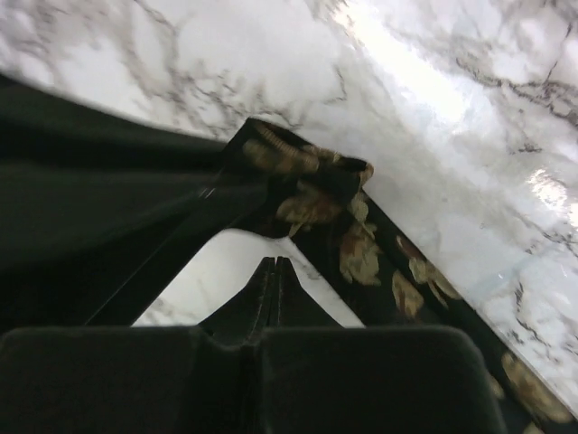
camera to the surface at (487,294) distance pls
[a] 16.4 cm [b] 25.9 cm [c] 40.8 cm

a

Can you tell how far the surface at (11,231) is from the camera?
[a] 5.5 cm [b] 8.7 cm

a

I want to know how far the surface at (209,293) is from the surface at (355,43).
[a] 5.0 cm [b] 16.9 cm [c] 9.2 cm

b

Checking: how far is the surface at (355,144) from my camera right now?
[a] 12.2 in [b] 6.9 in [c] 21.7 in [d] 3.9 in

b

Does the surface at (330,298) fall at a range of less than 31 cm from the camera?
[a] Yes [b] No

a

